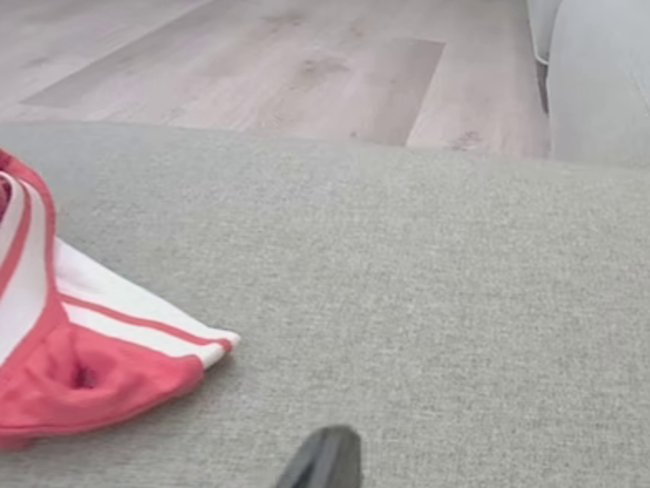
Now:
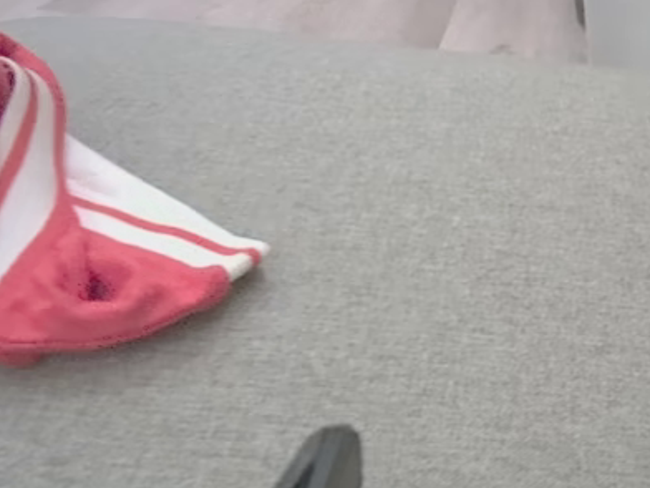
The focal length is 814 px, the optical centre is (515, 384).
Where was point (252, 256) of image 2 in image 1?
[224, 345]
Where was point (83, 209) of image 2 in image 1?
[71, 306]
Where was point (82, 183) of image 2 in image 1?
[70, 282]
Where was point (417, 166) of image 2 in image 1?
[376, 260]
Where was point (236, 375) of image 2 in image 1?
[208, 453]
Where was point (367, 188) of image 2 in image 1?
[330, 280]
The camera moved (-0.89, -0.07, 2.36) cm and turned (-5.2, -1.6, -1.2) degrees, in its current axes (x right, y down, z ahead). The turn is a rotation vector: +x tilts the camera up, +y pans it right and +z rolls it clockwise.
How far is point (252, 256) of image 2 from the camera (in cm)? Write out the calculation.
Match in image 1: (224, 345)
Lens distortion: small
Corrected for the turn = (224, 345) rotated by (5.2, 1.6, 1.2) degrees = (249, 265)
Shift in y = 265 - 256 = 9 px, too small to triangulate
Depth ≈ 20.9 cm
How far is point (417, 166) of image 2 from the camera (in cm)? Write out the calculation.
Match in image 1: (376, 260)
Lens distortion: small
Corrected for the turn = (376, 260) rotated by (5.2, 1.6, 1.2) degrees = (400, 181)
Shift in x = 400 - 417 = -17 px
Pixels from centre = 400 - 515 = -115 px
Depth = (focal length * move right - pixels from centre * move ahead) / shift = (814 * (-0.89) - (-115) * 2.36) / (-17) = (-724.46 - (-271.4)) / (-17) = -453.06 / (-17) = 26.7 cm
